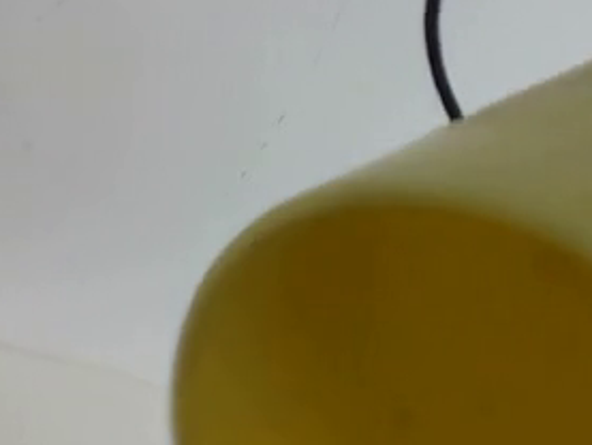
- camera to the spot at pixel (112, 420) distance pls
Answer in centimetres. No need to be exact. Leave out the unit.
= 84
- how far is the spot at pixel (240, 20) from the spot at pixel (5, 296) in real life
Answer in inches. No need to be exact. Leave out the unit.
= 8
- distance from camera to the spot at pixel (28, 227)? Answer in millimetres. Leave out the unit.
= 685
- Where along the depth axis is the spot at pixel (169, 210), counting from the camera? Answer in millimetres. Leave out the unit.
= 719
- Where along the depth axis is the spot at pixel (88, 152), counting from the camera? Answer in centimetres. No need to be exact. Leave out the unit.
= 66
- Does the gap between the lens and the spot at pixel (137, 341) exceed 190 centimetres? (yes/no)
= No
